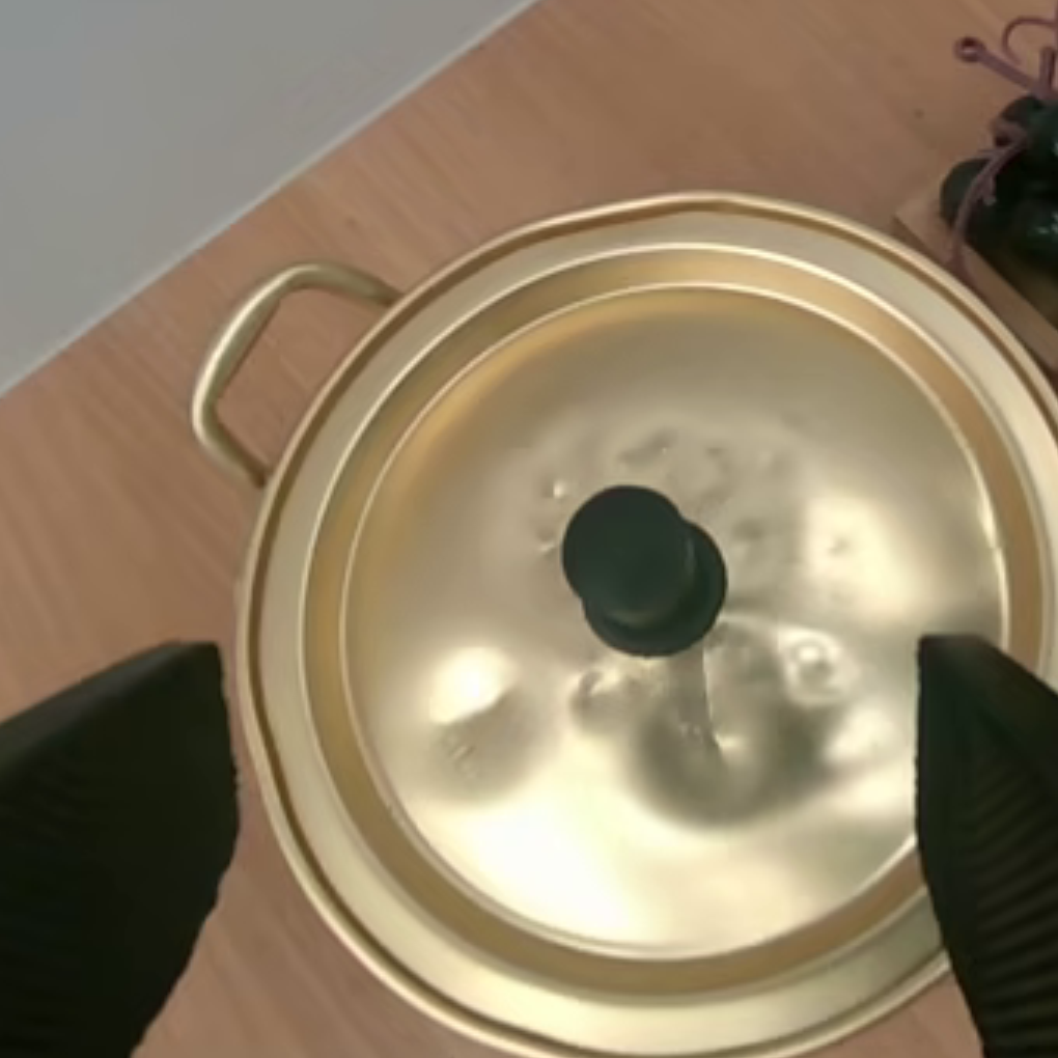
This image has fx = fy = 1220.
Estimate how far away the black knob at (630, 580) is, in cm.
21.3
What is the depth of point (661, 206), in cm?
26.1
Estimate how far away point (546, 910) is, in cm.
22.0
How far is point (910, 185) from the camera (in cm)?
34.1
